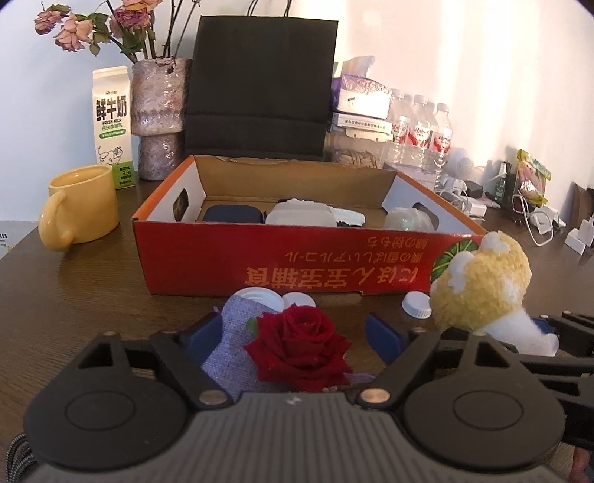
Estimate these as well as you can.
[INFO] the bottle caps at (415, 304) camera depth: 230 mm.
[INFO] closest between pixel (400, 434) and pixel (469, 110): Pixel (400, 434).
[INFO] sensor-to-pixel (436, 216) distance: 325 mm.
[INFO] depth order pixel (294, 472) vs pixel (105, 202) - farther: Pixel (105, 202).
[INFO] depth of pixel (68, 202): 236 mm.
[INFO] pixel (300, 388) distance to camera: 128 mm.
